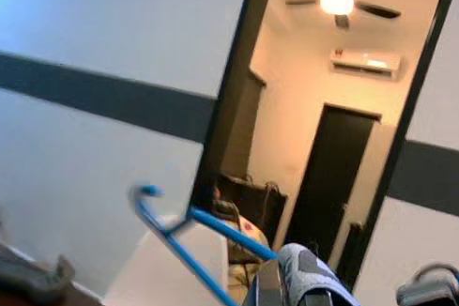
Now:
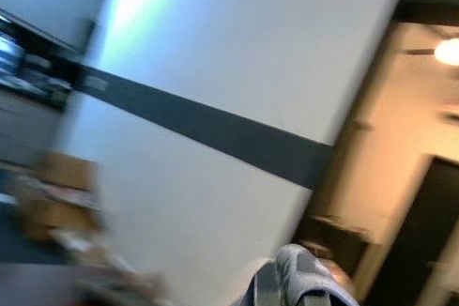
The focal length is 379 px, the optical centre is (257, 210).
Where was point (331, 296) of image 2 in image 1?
on the gripper
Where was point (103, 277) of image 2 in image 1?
out of view
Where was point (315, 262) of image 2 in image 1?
on the gripper
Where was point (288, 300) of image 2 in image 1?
on the gripper
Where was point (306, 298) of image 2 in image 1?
on the gripper
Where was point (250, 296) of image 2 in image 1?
on the gripper
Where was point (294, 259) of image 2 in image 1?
on the gripper
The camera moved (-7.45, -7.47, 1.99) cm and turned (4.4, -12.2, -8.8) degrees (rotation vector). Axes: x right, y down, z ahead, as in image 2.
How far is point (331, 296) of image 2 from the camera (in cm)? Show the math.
In image 1: it moves with the camera, so can't triangulate
Estimated depth ≈ 8.4 cm
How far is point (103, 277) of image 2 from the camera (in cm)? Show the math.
In image 1: out of view, so can't triangulate
Estimated depth ≈ 76.3 cm
